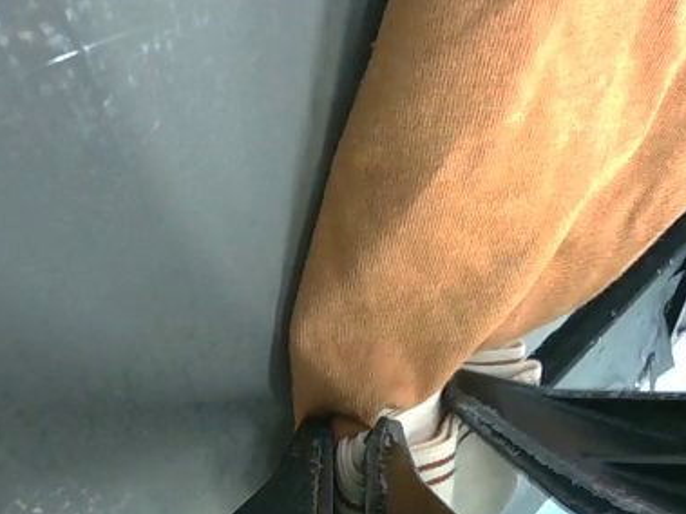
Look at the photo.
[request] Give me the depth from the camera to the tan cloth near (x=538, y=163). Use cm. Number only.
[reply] 11.2
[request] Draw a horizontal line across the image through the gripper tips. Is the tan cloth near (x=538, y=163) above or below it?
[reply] above
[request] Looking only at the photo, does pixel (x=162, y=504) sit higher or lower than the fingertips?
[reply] lower
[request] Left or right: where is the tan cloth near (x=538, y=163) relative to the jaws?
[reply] right
